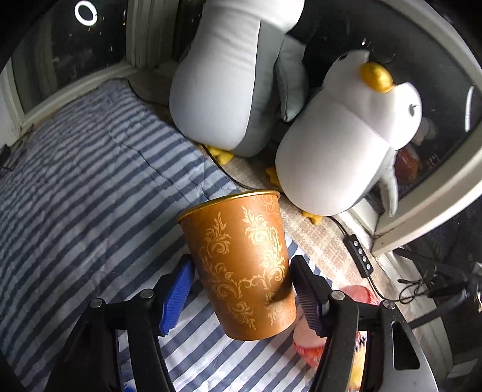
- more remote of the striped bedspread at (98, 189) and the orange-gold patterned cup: striped bedspread
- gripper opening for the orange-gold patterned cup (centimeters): 5
